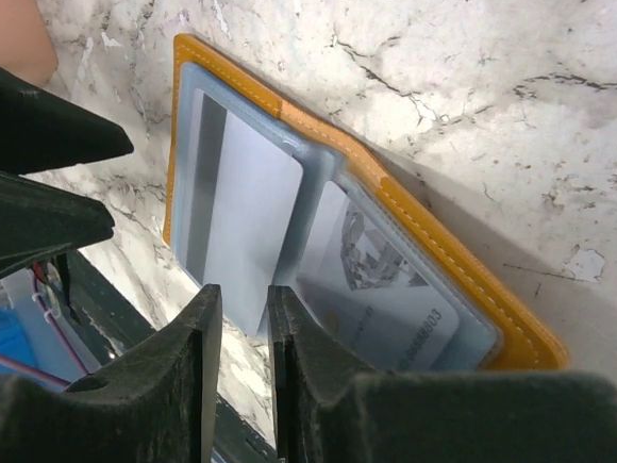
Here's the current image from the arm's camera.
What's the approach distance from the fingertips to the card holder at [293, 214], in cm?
The card holder is 1.7 cm ahead.
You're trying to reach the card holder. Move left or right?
Right!
